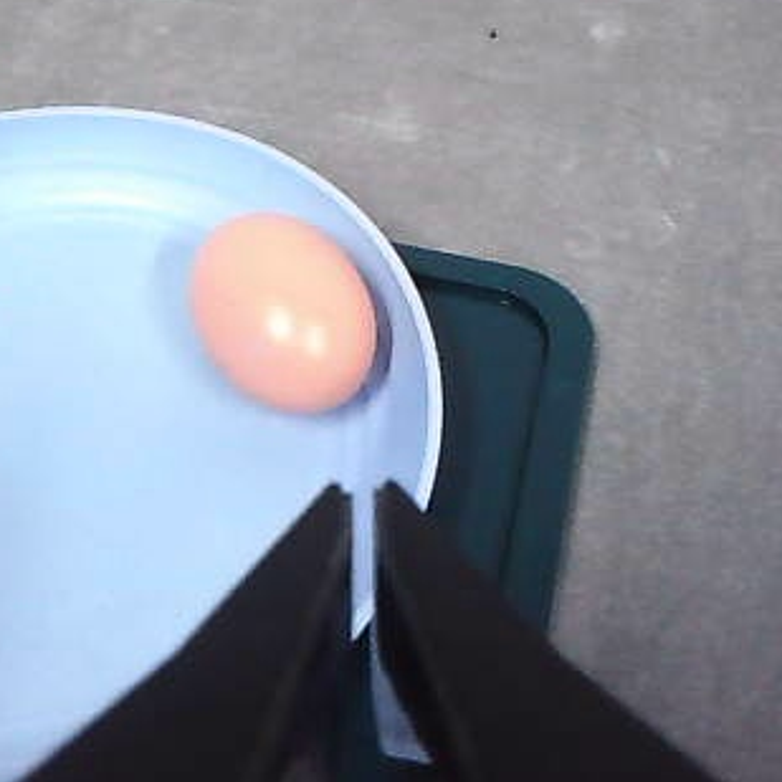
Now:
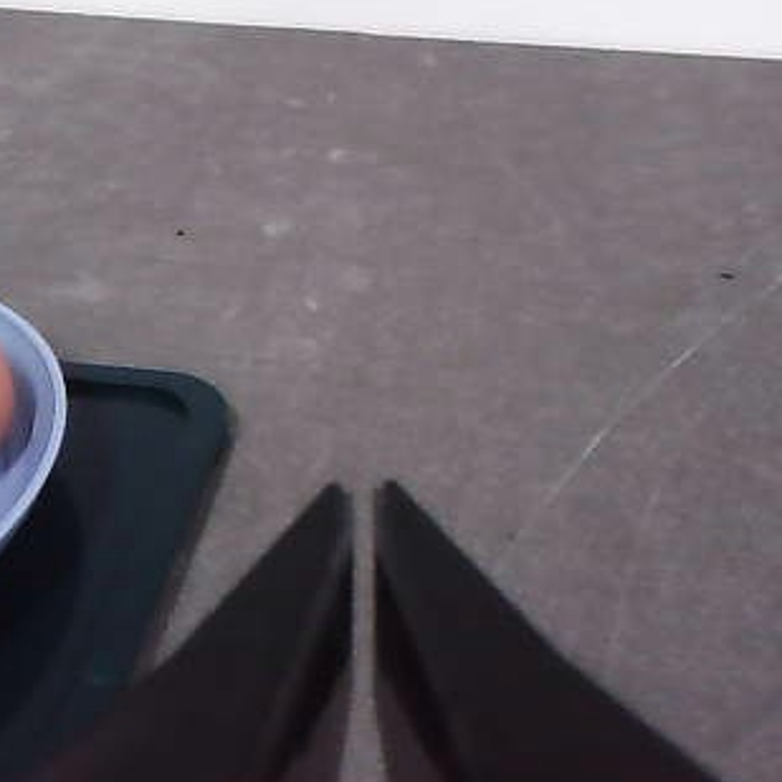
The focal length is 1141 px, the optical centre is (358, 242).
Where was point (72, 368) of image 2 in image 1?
[410, 257]
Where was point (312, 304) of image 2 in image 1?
[664, 158]
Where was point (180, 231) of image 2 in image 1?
[493, 32]
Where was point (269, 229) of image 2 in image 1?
[598, 32]
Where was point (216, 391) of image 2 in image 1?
[577, 303]
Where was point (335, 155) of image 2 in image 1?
out of view
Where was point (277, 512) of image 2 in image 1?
[660, 474]
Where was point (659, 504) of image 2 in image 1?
out of view
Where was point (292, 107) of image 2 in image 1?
out of view
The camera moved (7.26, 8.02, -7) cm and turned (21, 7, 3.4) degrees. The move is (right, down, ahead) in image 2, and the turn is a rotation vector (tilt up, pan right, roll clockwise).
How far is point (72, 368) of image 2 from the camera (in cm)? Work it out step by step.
In image 1: (410, 257)
Lens distortion: small
Corrected for the turn = (410, 257) rotated by (-21, -7, -3.4) degrees = (282, 699)
Parallax in y = 699 - 368 = 331 px
Pixels from centre = 699 - 242 = 457 px
Depth = (focal length × move down - pixels from centre × move ahead) / parallax = (1141 × 8.02 - 457 × (-7)) / 331 = (9150.82 - (-3199)) / 331 = 12349.82 / 331 = 37.3 cm
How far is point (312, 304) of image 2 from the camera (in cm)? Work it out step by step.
In image 1: (664, 158)
Lens distortion: small
Corrected for the turn = (664, 158) rotated by (-21, -7, -3.4) degrees = (533, 569)
Parallax in y = 569 - 304 = 265 px
Pixels from centre = 569 - 242 = 327 px
Depth = (focal length × move down - pixels from centre × move ahead) / parallax = (1141 × 8.02 - 327 × (-7)) / 265 = (9150.82 - (-2289)) / 265 = 11439.82 / 265 = 43.2 cm
